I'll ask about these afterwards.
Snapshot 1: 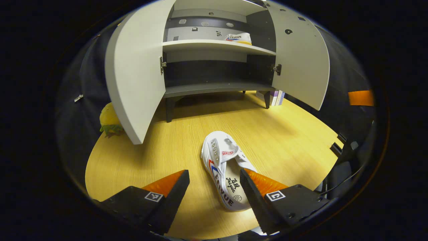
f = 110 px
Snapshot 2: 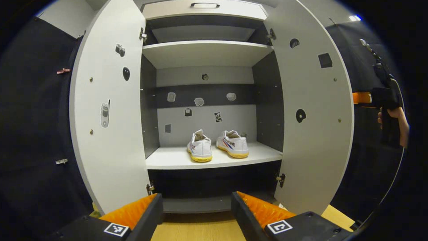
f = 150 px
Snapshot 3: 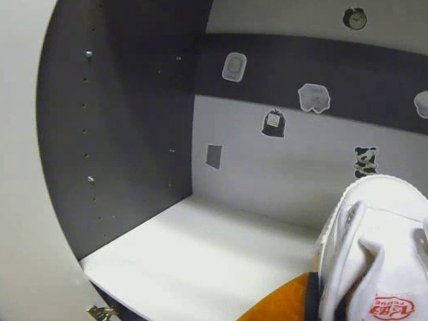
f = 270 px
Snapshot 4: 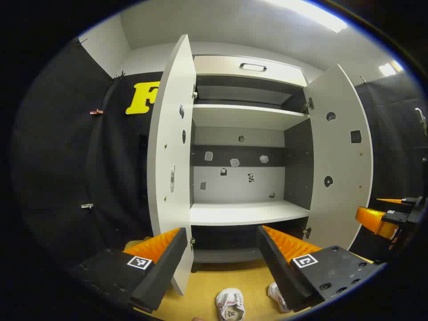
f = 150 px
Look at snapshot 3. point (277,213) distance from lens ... 422 millimeters
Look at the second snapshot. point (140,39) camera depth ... 354 millimeters
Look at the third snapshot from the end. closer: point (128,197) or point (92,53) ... point (92,53)
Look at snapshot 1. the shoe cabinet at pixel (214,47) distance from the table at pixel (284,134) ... 458 millimeters
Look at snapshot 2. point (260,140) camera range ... 651 millimeters
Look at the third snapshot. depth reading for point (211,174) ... 474 millimeters
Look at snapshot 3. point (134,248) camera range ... 341 millimeters
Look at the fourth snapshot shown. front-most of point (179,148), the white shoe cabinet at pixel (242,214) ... point (179,148)
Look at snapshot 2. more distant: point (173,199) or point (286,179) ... point (173,199)
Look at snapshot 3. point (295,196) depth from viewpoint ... 395 millimeters
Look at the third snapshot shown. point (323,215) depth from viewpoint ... 377 millimeters
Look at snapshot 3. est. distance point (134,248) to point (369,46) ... 443 millimeters
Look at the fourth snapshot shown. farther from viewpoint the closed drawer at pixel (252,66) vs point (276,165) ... point (276,165)
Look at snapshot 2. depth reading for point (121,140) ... 264 millimeters
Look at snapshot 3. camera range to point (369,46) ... 269 millimeters
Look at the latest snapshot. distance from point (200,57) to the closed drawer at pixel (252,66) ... 229 millimeters
